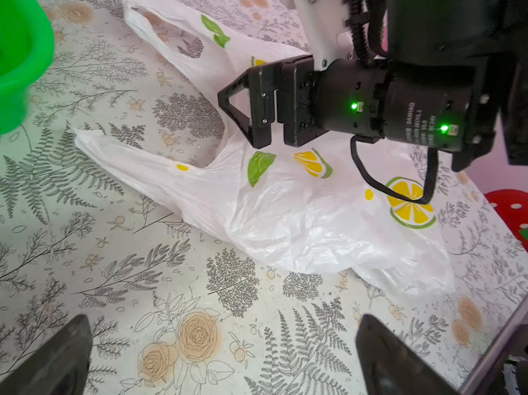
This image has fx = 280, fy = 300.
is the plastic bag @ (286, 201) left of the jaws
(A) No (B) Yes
A
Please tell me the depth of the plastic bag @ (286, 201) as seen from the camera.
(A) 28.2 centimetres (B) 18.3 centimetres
A
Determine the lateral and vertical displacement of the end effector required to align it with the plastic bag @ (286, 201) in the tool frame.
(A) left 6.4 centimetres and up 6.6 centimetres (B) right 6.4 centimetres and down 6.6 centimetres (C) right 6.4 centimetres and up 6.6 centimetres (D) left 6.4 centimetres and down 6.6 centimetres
B
